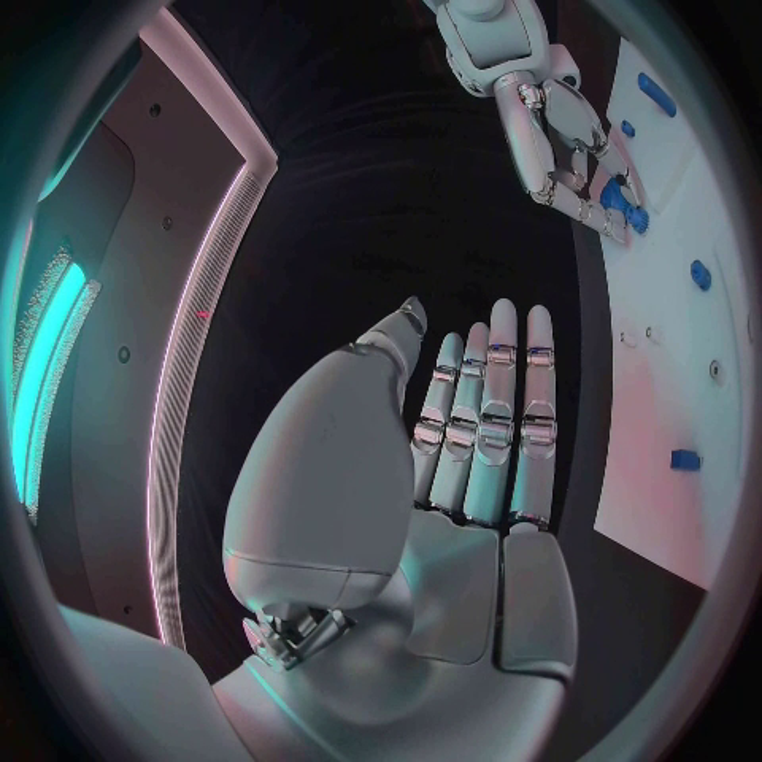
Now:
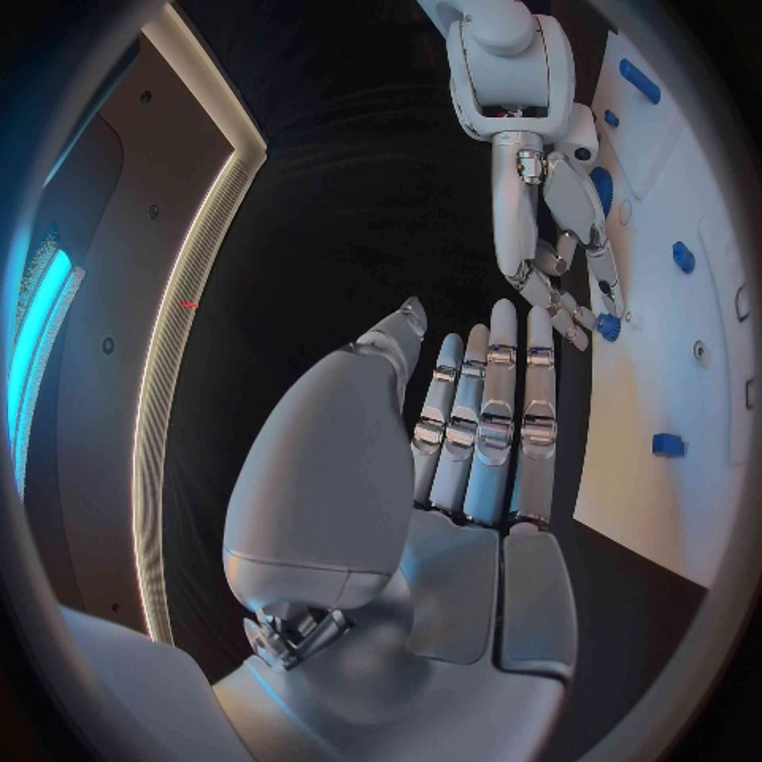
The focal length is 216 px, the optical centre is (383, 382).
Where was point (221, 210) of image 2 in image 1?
[234, 221]
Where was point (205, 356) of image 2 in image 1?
[220, 364]
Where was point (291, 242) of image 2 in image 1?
[304, 251]
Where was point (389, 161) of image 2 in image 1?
[400, 169]
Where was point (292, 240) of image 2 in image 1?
[306, 250]
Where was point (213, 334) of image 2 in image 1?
[228, 342]
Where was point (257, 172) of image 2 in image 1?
[269, 183]
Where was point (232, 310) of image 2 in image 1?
[247, 319]
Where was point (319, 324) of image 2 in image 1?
[334, 333]
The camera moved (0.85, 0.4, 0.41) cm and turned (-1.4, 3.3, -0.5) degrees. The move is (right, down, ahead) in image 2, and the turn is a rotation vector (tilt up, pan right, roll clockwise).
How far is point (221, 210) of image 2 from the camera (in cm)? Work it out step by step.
In image 1: (234, 221)
Lens distortion: too large to triangulate
Estimated depth ≈ 90.4 cm
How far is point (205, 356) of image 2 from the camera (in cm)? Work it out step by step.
In image 1: (220, 364)
Lens distortion: too large to triangulate
Estimated depth ≈ 83.4 cm
